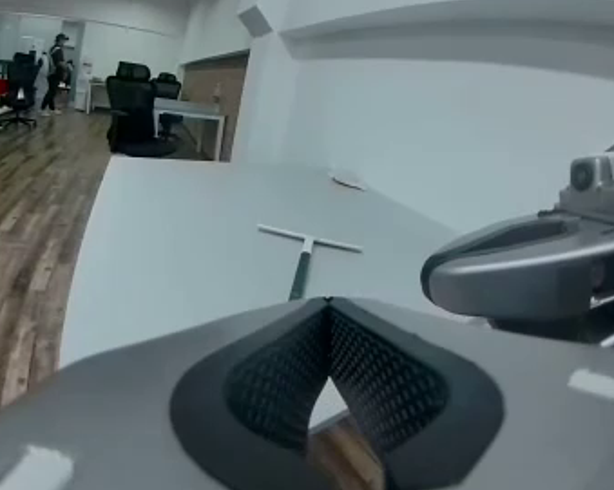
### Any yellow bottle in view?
no

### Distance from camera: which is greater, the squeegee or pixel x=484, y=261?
squeegee

